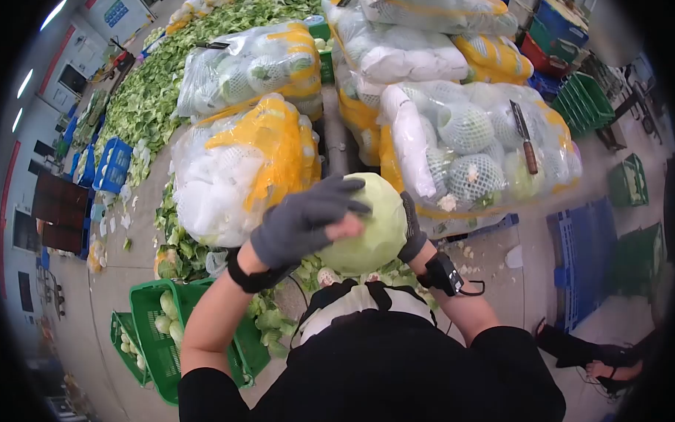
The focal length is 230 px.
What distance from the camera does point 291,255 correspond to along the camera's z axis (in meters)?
0.236

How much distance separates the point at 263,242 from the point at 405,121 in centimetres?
55.2

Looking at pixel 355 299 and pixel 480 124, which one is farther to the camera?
pixel 480 124

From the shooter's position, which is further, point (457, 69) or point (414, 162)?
point (457, 69)

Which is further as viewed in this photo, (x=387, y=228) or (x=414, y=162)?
(x=414, y=162)

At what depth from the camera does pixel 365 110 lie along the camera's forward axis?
94.0 cm

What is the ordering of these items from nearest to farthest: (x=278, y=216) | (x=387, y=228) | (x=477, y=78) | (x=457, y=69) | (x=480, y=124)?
(x=278, y=216) < (x=387, y=228) < (x=480, y=124) < (x=457, y=69) < (x=477, y=78)

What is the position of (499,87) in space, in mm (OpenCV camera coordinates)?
(601, -457, 585)

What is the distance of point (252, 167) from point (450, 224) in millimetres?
875

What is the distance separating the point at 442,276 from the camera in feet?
0.990

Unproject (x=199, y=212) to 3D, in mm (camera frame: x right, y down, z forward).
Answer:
(-517, 5, 740)

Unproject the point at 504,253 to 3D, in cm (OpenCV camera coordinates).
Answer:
(117.9, 30.0, 126.5)

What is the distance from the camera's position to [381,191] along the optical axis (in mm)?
274

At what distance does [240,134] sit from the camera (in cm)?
67.9

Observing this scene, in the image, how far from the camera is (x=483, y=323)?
27.2 centimetres

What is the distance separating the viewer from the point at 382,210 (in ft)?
0.862

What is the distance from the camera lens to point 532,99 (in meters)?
0.532

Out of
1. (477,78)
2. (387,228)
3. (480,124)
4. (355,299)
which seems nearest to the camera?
(387,228)

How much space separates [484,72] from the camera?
2.271ft

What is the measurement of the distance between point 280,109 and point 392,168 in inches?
18.72

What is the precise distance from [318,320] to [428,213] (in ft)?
1.438

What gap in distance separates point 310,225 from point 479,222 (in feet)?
3.448

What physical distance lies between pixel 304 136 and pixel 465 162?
0.637 meters
